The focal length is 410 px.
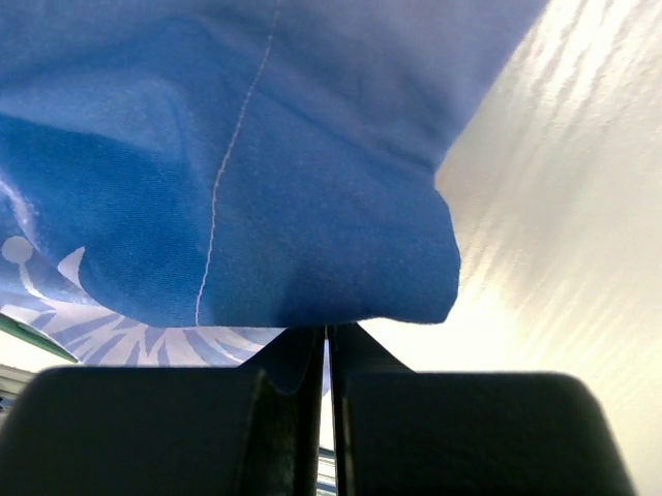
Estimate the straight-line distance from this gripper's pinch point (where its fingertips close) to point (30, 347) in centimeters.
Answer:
20.9

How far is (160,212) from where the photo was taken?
3.96 inches

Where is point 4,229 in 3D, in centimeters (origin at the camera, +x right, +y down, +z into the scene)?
(-10.7, -0.6, 13.0)

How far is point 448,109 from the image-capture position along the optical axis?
0.288ft

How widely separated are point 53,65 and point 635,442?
0.801ft

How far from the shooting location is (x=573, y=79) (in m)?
0.081

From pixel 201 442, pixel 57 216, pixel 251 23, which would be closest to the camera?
pixel 201 442

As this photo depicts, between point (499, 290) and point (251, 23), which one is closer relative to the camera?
point (251, 23)

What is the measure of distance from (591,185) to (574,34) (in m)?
0.036

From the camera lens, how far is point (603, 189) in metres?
0.096

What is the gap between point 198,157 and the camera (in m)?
0.091

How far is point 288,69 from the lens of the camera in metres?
0.085

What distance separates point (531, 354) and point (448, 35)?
0.381ft

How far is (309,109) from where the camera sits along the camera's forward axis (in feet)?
0.290

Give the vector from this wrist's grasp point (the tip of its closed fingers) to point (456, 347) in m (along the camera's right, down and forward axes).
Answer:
(0.049, 0.020, 0.003)

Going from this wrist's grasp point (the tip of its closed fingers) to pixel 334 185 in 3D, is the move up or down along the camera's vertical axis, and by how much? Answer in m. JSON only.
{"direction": "up", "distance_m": 0.032}

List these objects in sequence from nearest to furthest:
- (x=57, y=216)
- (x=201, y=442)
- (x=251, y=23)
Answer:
(x=201, y=442), (x=251, y=23), (x=57, y=216)

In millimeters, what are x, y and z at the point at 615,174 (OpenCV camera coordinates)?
(65, -17, 92)

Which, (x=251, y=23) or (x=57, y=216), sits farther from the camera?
(x=57, y=216)

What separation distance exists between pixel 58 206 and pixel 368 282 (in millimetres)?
86

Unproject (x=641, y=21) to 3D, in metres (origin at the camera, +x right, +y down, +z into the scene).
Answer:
(0.056, -0.041, 0.072)

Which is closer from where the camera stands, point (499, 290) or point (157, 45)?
point (157, 45)

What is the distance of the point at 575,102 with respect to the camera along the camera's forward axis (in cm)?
8.4

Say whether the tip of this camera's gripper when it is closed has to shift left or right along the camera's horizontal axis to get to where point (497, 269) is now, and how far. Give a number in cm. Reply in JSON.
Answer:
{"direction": "right", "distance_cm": 5.2}

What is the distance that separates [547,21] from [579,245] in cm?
6.0

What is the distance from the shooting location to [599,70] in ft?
0.258
